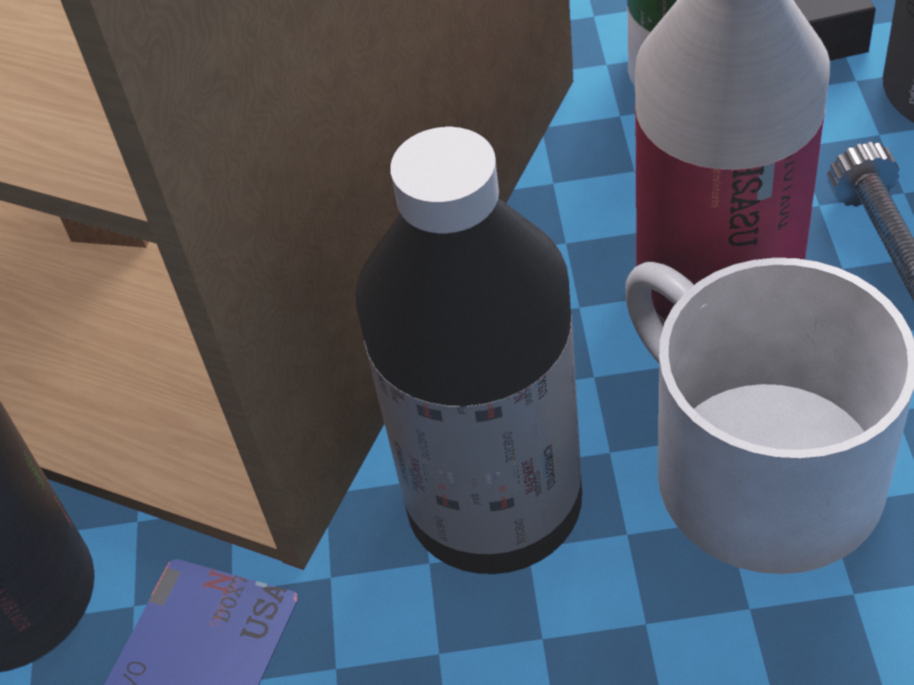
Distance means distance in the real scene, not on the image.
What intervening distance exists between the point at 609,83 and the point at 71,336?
277mm

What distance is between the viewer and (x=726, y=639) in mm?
501

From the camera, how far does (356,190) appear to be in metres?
0.491

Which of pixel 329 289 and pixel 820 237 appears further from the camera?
pixel 820 237

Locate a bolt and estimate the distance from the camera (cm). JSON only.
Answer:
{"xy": [871, 190], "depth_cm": 59.9}

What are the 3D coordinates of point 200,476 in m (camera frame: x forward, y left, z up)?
(0.556, 0.100, -0.052)

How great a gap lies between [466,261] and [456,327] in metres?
0.021

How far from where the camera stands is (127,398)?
584mm

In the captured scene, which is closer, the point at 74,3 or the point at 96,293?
the point at 74,3

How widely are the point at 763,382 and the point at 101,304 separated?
0.281m

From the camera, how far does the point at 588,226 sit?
62.9cm

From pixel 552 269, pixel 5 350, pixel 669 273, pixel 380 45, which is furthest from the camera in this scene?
pixel 5 350

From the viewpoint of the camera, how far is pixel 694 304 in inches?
19.92

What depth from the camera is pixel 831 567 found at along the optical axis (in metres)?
0.514

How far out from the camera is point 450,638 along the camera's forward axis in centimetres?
51.2

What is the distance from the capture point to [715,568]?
51.9cm

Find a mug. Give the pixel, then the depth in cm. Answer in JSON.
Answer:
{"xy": [775, 391], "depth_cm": 55.9}

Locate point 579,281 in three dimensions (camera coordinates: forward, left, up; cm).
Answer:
(61.0, -5.2, 2.6)

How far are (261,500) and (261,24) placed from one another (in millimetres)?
177
